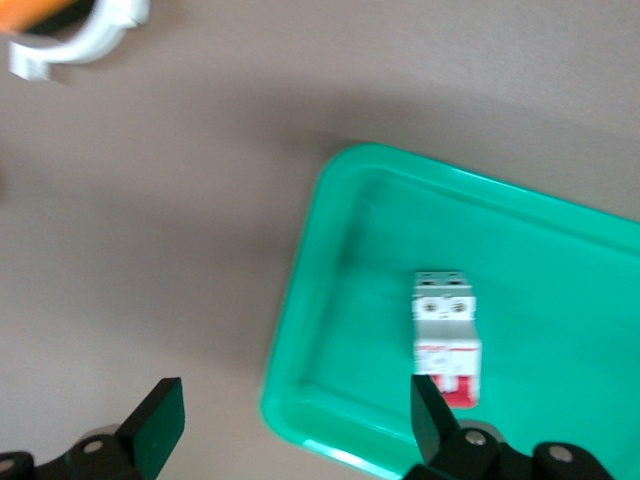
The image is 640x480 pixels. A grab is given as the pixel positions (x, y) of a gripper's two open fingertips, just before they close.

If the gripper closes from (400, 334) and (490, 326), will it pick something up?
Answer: Yes

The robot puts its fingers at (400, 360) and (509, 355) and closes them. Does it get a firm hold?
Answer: Yes

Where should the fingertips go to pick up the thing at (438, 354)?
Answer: [[399, 334], [489, 334]]

